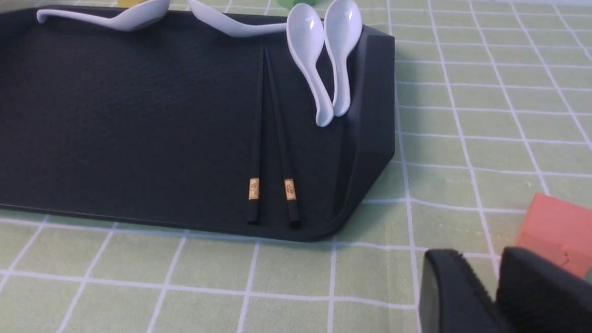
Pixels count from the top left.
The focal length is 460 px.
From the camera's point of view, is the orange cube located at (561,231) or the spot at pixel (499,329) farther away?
The orange cube located at (561,231).
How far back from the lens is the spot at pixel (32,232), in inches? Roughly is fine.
About 11 in from the camera.
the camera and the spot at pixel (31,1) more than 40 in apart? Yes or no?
no
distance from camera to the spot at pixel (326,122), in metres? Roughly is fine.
It's roughly 0.34 m from the lens.
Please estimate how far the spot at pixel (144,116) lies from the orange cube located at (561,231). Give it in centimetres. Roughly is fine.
About 29 cm apart.
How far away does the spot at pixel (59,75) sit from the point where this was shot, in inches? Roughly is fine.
Close to 16 in.
